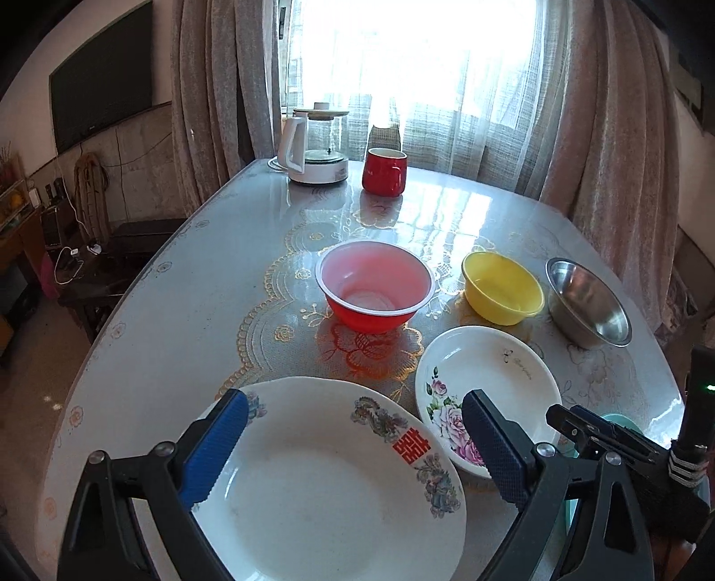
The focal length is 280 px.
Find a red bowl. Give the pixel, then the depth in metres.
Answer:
[375,285], 0.309 metres

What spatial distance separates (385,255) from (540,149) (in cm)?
98.0

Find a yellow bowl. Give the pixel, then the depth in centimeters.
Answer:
(502, 288), 33.3 centimeters

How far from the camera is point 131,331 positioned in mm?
241

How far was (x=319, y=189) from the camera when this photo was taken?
0.516 metres

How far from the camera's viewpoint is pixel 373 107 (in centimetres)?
76.2

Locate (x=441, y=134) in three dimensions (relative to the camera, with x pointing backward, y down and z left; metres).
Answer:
(-0.794, -0.631, -0.307)

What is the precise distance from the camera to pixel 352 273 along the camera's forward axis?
0.298m

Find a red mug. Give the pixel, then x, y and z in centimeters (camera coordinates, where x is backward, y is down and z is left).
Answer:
(384, 171), at (-46.4, -26.2, -5.4)

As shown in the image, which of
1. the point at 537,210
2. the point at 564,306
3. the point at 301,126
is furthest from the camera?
the point at 537,210

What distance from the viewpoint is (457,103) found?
0.679m

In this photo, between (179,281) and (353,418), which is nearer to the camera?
(353,418)

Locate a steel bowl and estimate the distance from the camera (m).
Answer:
(588, 303), 0.312 m

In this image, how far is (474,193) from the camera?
0.611 metres

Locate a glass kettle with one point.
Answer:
(314,148)

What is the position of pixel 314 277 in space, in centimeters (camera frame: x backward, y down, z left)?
(-32.5, -4.1, 4.9)

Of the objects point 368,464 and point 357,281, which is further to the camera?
point 357,281

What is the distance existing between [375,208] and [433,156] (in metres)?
0.597

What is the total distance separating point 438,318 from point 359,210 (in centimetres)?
26.4

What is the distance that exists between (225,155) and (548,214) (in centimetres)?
104.9

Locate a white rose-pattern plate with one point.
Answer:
(487, 389)

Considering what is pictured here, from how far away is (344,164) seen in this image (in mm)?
515

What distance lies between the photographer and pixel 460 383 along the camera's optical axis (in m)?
0.234
